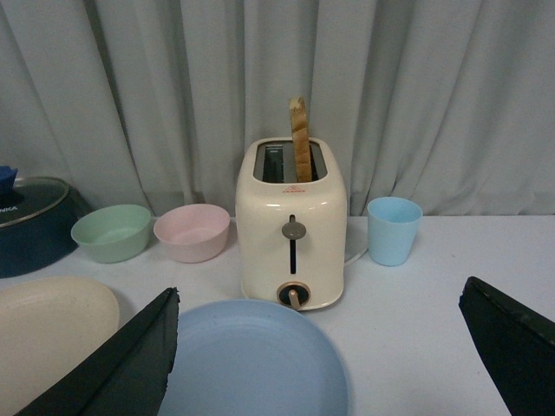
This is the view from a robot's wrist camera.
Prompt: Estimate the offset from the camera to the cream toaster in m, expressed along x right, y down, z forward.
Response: [0.014, 0.009, 0.353]

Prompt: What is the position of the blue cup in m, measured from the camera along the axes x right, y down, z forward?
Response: [0.156, 0.031, 0.477]

